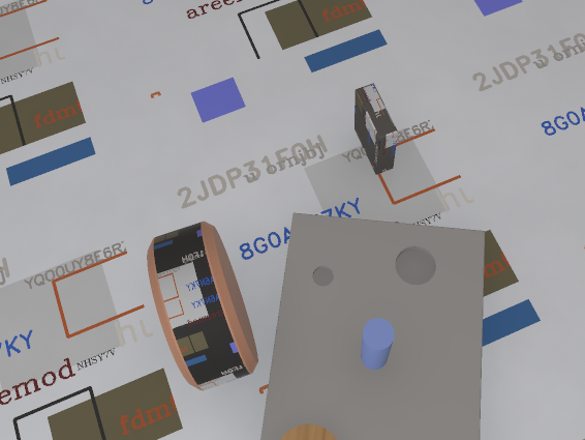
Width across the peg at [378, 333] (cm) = 1.5
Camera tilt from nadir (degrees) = 21
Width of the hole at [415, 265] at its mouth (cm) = 2.4
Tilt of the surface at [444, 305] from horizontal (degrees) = 0
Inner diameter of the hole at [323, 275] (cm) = 1.2
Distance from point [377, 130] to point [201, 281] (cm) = 13.6
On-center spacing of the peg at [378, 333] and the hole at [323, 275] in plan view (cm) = 5.4
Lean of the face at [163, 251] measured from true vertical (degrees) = 59
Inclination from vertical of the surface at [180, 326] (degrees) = 66
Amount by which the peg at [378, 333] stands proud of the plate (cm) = 6.2
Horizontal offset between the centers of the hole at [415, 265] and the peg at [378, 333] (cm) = 5.8
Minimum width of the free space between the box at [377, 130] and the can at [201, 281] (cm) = 10.5
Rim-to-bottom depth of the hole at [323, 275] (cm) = 0.3
